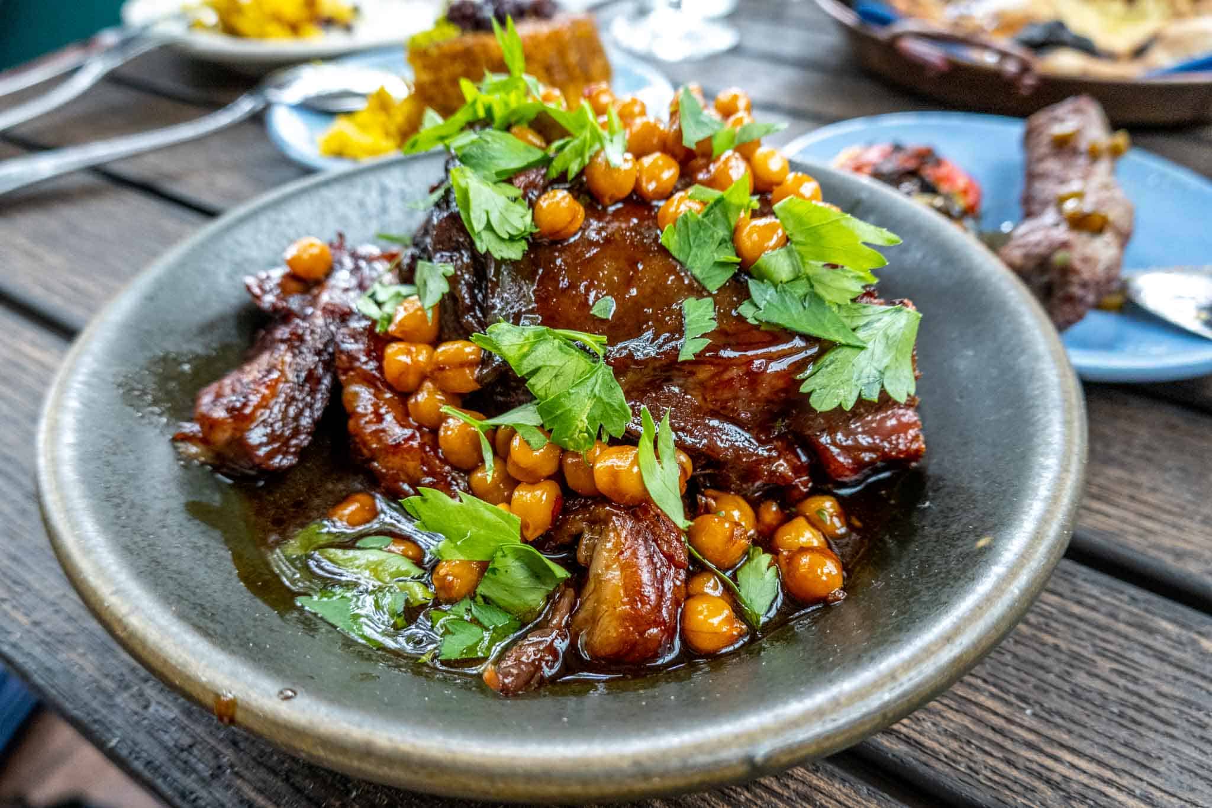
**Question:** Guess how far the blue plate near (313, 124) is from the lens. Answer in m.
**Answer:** It's roughly 0.436 m from the lens.

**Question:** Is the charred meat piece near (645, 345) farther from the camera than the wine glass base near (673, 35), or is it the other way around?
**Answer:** That's the wine glass base.

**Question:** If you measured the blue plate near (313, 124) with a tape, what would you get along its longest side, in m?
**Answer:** Roughly 0.164 m at its longest.

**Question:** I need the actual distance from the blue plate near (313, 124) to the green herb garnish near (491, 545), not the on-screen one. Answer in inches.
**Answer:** About 10.9 in.

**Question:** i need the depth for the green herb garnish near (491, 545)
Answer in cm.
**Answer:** Depth: 22.2 cm.

